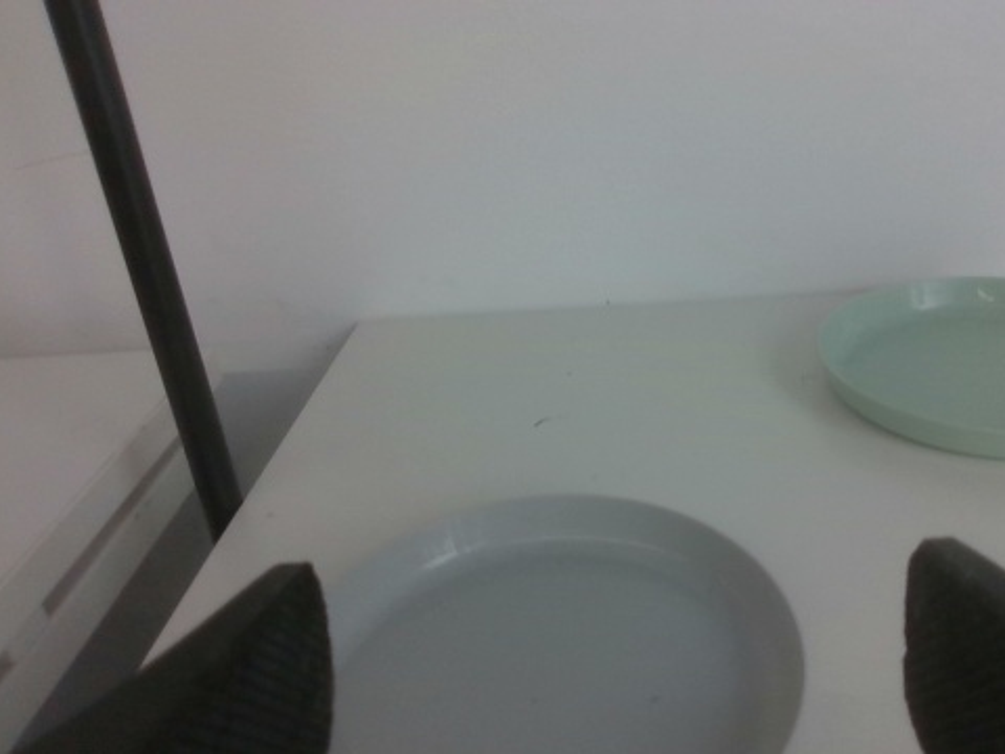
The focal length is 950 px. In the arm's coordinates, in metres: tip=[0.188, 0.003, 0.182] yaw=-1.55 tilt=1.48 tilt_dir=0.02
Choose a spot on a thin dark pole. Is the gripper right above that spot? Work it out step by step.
Thin dark pole: pixel (197, 409)
Spot straight below the gripper: below the picture
Error right in the picture ~ -0.204 m
Error up in the picture ~ 0.323 m
Picture right, in the arm's axes = (cos(yaw), sin(yaw)) = (cos(-1.55), sin(-1.55)) = (0.021, -1.000)
Picture up, in the arm's axes = (-sin(yaw), cos(yaw)) = (1.000, 0.021)
Move = error right * picture right + error up * picture up = -0.204 * (0.021, -1.000) + 0.323 * (1.000, 0.021) = (0.319, 0.211) m
Target = tip + move = (0.188, 0.003) + (0.319, 0.211) = (0.507, 0.214) m
Length of the move = sqrt(0.319**2 + 0.211**2) = 0.382 m
Lined up (within 0.02 m)? 0.382 >= 0.02, so no
